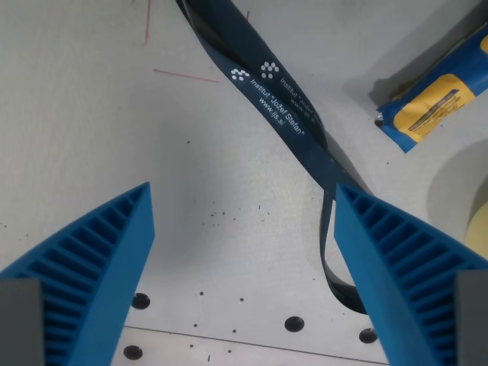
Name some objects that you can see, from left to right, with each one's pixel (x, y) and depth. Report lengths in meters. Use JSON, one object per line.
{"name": "dark blue lanyard", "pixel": [237, 49], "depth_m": 0.316}
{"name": "blue yellow snack package", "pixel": [461, 75], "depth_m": 0.300}

